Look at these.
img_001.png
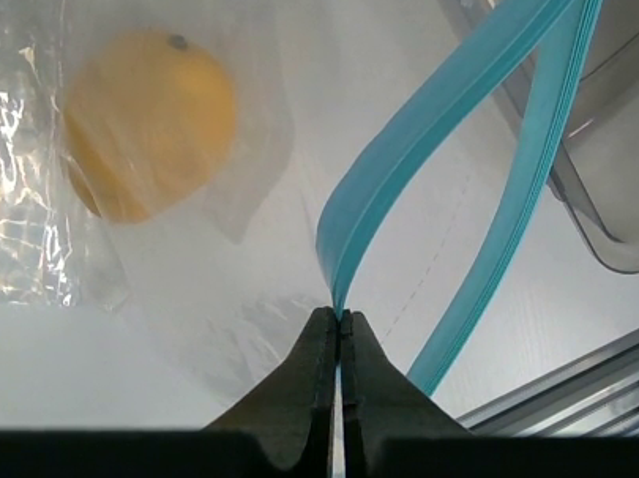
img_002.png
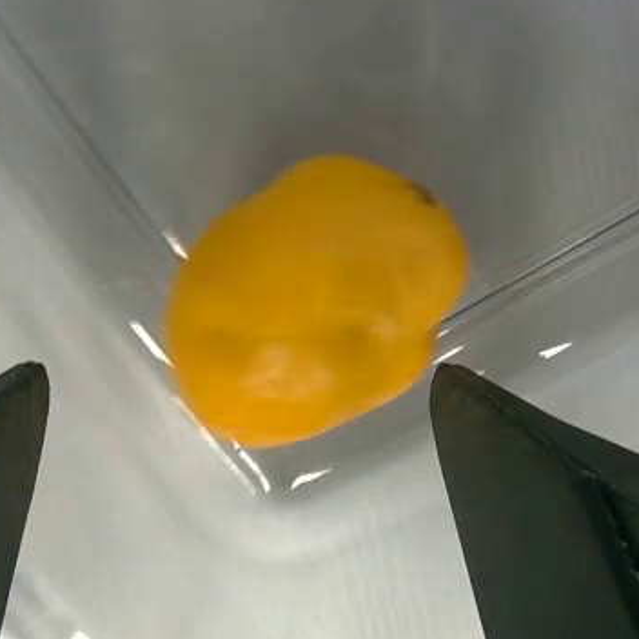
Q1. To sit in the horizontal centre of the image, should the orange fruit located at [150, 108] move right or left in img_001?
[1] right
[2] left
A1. 1

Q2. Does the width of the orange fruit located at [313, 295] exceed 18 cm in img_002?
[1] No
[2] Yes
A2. 1

